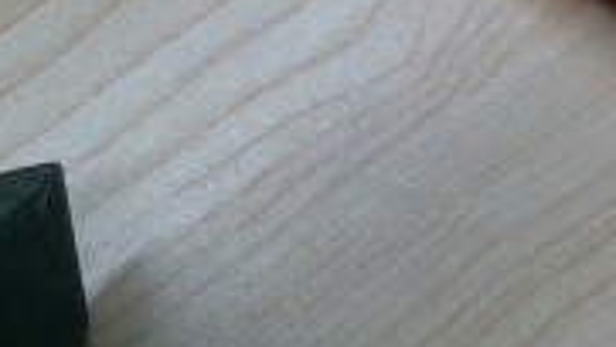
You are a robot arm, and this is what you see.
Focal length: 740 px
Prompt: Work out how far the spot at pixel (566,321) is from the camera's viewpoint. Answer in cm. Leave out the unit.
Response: 9.1

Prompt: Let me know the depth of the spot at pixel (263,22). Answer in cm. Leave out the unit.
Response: 11.6

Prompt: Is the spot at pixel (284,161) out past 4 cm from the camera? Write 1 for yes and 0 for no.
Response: 1

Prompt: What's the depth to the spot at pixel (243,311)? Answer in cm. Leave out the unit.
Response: 9.6

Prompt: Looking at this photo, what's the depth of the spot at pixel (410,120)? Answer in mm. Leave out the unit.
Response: 106

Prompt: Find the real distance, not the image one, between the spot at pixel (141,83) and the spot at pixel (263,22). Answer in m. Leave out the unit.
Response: 0.021

